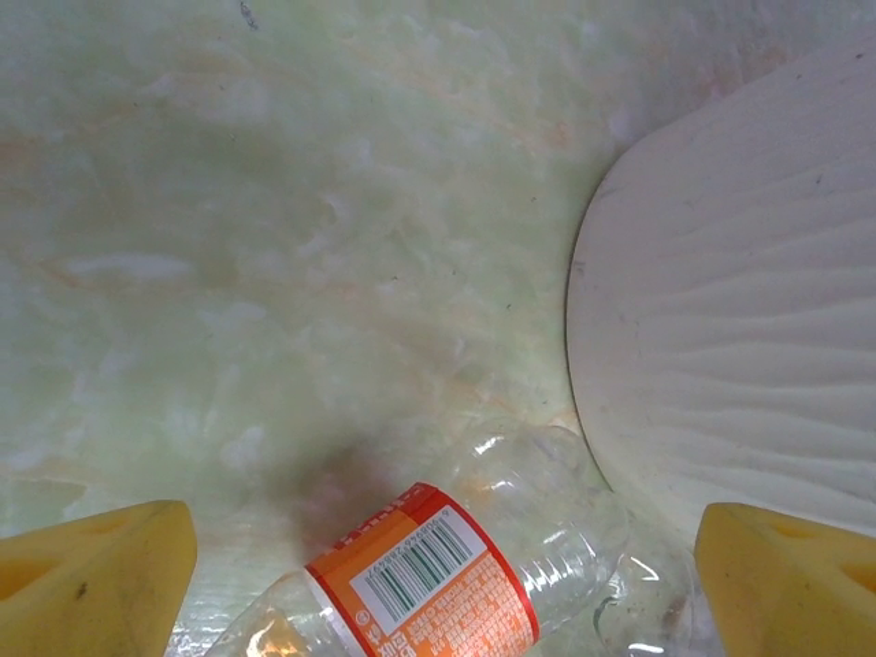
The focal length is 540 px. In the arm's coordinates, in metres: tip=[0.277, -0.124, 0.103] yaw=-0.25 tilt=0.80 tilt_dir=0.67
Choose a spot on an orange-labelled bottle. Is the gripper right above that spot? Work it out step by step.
Orange-labelled bottle: pixel (438, 583)
Spot straight below the gripper: (296, 443)
Offset right in the image ~ 0.021 m
Offset up in the image ~ -0.031 m
Image right, in the arm's axes = (cos(yaw), sin(yaw)) = (cos(-0.25), sin(-0.25)) = (0.969, -0.247)
Image up, in the arm's axes = (-sin(yaw), cos(yaw)) = (0.247, 0.969)
Move = offset right * image right + offset up * image up = 0.021 * (0.969, -0.247) + (-0.031) * (0.247, 0.969) = (0.013, -0.035) m
Target = tip + move = (0.277, -0.124) + (0.013, -0.035) = (0.290, -0.159) m
Distance to move = sqrt(0.013**2 + (-0.035)**2) = 0.037 m
Lined up (within 0.02 m)? 0.037 >= 0.02, so no
